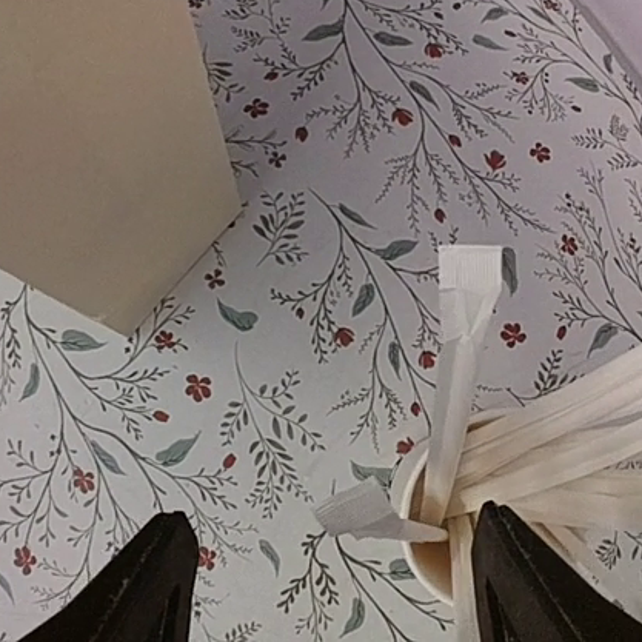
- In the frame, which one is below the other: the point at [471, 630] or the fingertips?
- the point at [471, 630]
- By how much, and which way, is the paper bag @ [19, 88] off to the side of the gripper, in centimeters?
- left: 8.8 centimeters
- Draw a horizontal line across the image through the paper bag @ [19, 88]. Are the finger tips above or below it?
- below
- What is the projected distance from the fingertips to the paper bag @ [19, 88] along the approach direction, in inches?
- approximately 2.9 inches
